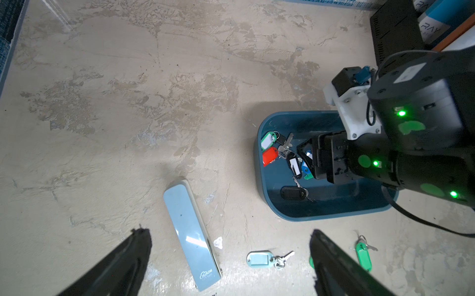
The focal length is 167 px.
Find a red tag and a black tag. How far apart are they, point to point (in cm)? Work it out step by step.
Red tag: at (269, 155), depth ≈ 32.3 cm
Black tag: at (290, 193), depth ≈ 31.3 cm
Offset across the image ≈ 7.7 cm
Depth offset = 32.3 − 31.3 = 1.0 cm
Total distance = √(offset across the image² + depth offset²) = √(7.7² + 1.0²) = 7.8 cm
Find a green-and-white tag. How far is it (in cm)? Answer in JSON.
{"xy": [268, 140], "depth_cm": 32.6}
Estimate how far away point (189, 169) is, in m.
0.30
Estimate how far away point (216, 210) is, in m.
0.29
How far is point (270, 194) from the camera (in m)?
0.31
